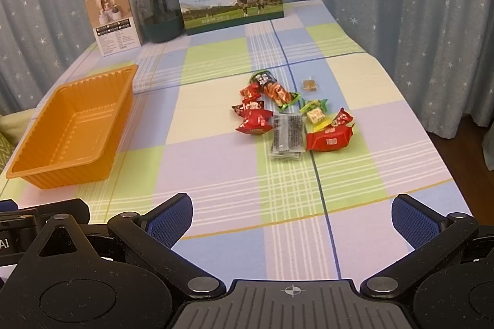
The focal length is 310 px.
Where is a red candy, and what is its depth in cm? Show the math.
Pixel: (255, 119)
Endpoints: (254, 109), (254, 134)
Apparent size = 134 − 109 = 25 px
Real size ≈ 3.7 cm
Depth = focal length × real size ÷ apparent size = 310 × 3.7 ÷ 25 = 45.9 cm
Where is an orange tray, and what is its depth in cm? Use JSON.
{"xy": [69, 145], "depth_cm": 47.3}
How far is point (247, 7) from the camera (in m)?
0.78
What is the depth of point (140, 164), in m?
0.43
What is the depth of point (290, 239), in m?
0.32
